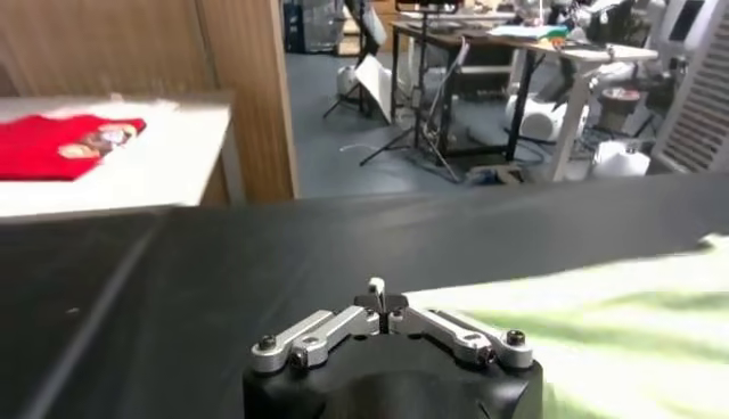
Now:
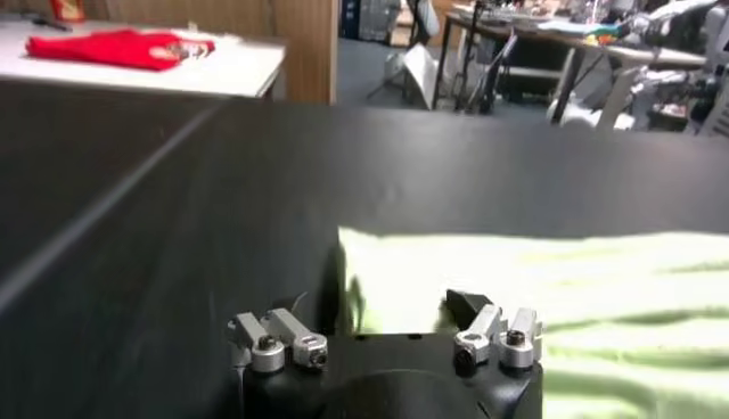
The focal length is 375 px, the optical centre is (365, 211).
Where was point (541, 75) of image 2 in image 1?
[493, 71]
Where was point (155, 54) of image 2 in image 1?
[67, 153]
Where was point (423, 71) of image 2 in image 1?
[377, 82]
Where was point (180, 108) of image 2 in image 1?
[101, 248]
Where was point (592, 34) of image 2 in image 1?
[545, 37]
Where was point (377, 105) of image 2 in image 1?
[334, 126]
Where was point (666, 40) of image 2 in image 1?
[609, 30]
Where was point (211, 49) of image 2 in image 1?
[140, 129]
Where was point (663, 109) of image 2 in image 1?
[613, 94]
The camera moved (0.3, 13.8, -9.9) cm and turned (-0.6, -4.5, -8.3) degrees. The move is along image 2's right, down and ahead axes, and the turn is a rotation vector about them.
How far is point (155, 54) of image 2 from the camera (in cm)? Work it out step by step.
Same point in image 1: (67, 153)
Lens distortion: small
Without the rotation = (67, 153) rotated by (0.6, 4.5, 8.3) degrees = (123, 114)
Disparity in y = 114 − 54 = 60 px
Pixels from centre = 114 − 211 = -97 px
Depth = (focal length × move down − pixels from centre × move ahead) ÷ disparity = (375 × 13.8 − (-97) × (-9.9)) ÷ 60 = (5175 − 960.3) ÷ 60 = 4214.7 ÷ 60 = 70.2 cm
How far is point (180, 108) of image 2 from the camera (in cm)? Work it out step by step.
Same point in image 1: (101, 248)
Lens distortion: small
Without the rotation = (101, 248) rotated by (0.6, 4.5, 8.3) degrees = (141, 208)
Disparity in y = 208 − 108 = 100 px
Pixels from centre = 208 − 211 = -3 px
Depth = (focal length × move down − pixels from centre × move ahead) ÷ disparity = (375 × 13.8 − (-3) × (-9.9)) ÷ 100 = (5175 − 29.7) ÷ 100 = 5145.3 ÷ 100 = 51.5 cm
